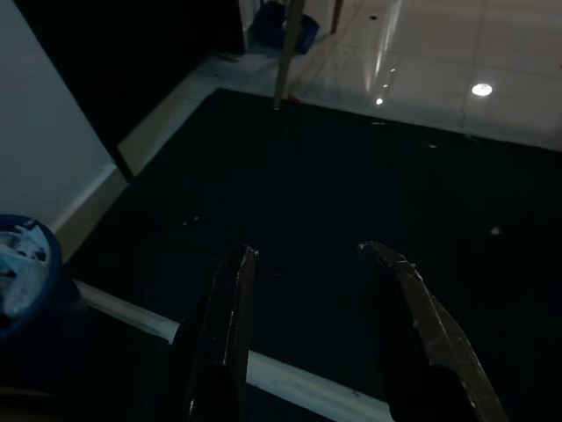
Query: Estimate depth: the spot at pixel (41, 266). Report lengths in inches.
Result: 26.7 in
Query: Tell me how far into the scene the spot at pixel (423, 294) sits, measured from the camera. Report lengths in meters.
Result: 0.079 m
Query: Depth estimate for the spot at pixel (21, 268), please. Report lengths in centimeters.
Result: 68.0 cm
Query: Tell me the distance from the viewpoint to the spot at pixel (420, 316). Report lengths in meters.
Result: 0.073 m
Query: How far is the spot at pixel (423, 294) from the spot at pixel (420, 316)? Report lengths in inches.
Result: 0.3 in
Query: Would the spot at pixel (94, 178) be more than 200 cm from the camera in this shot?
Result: no
